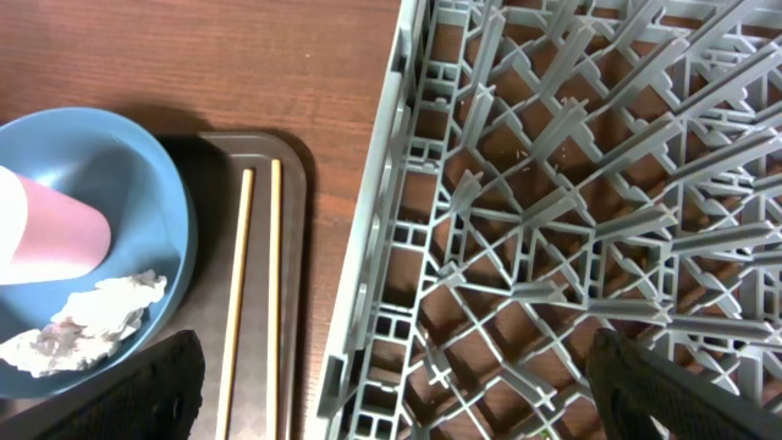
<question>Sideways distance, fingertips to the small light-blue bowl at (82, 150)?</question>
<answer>24.6 centimeters left</answer>
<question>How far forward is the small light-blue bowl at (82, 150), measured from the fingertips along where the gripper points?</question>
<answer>23.5 centimeters</answer>
